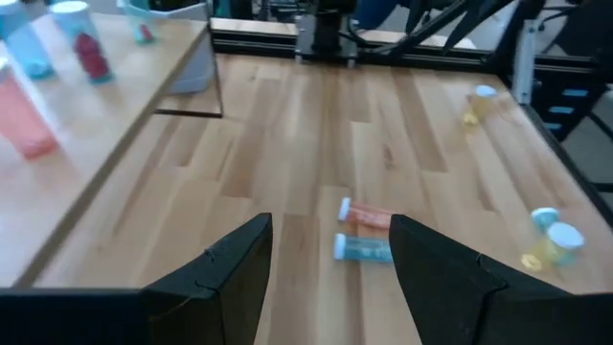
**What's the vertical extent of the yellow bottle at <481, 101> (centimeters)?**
6.2

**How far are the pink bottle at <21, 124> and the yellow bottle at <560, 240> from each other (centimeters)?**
44.6

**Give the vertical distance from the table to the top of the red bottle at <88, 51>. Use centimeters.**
18.3

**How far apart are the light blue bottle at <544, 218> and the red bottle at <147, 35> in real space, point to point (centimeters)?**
49.8

